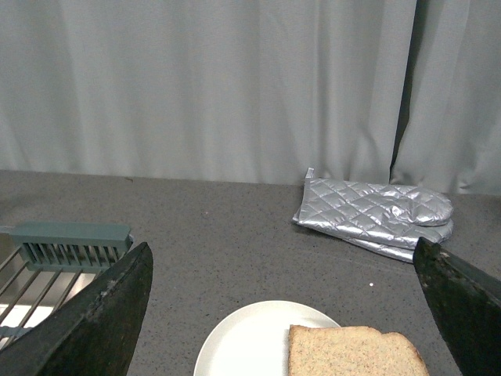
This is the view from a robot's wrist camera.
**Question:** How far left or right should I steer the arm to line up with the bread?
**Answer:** 98 mm to the right

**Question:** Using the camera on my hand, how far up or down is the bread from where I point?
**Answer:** 242 mm down

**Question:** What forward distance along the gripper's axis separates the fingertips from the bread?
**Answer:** 125 mm

